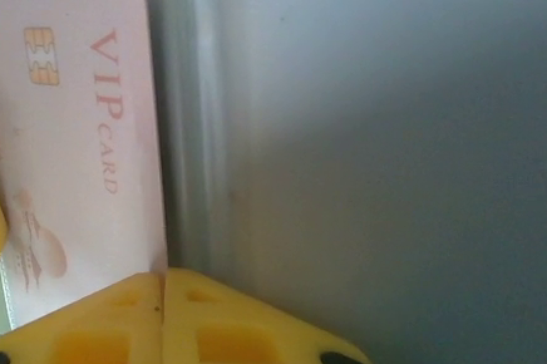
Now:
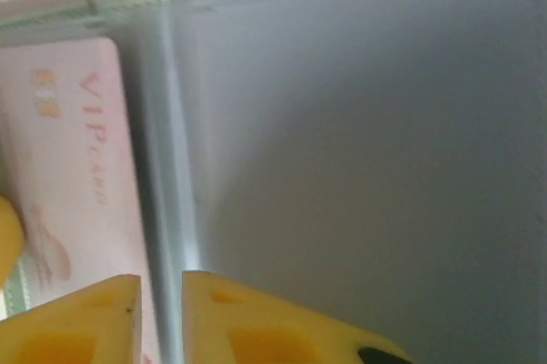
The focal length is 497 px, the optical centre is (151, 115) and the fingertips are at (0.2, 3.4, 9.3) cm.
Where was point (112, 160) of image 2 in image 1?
[128, 139]
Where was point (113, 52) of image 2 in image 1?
[139, 4]
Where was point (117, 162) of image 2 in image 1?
[135, 142]
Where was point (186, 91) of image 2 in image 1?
[227, 59]
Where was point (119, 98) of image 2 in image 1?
[144, 63]
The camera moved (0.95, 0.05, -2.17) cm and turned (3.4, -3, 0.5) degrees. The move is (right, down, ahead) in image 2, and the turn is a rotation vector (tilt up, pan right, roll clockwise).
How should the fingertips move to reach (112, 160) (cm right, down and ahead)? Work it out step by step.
Match in image 1: (128, 139)
Lens distortion: small
With the camera's turn undone = (128, 139) rotated by (-3.4, 3, -0.5) degrees = (154, 169)
Parallax in x = 154 − 112 = 42 px
Pixels from centre = 154 − 151 = 3 px
Depth = (focal length × move right − pixels from centre × move ahead) ÷ parallax = (497 × 0.95 − 3 × (-2.17)) ÷ 42 = (472.15 − (-6.51)) ÷ 42 = 478.66 ÷ 42 = 11.4 cm
Right of the camera = (x − centre x) × depth ÷ focal length = (112 − 151) × 11.4 ÷ 497 = -0.9 cm
Down from the camera = (y − centre y) × depth ÷ focal length = (160 − 115) × 11.4 ÷ 497 = 1.0 cm
From the fingertips = (right, down, depth) − fingertips = (-0.9, 1.0, 11.4) − (0.2, 3.4, 9.3) = (-1.1, -2.4, 2.1) cm
Between the fingers? no
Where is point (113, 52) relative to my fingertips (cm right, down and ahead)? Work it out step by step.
Match in image 1: (139, 4)
Lens distortion: small
With the camera's turn undone = (139, 4) rotated by (-3.4, 3, -0.5) degrees = (164, 35)
Parallax in x = 164 − 113 = 51 px
Pixels from centre = 164 − 151 = 13 px
Depth = (focal length × move right − pixels from centre × move ahead) ÷ parallax = (497 × 0.95 − 13 × (-2.17)) ÷ 51 = (472.15 − (-28.21)) ÷ 51 = 500.36 ÷ 51 = 9.8 cm
Right of the camera = (x − centre x) × depth ÷ focal length = (113 − 151) × 9.8 ÷ 497 = -0.7 cm
Down from the camera = (y − centre y) × depth ÷ focal length = (52 − 115) × 9.8 ÷ 497 = -1.2 cm
From the fingertips = (right, down, depth) − fingertips = (-0.7, -1.2, 9.8) − (0.2, 3.4, 9.3) = (-0.9, -4.6, 0.5) cm
Between the fingers? no
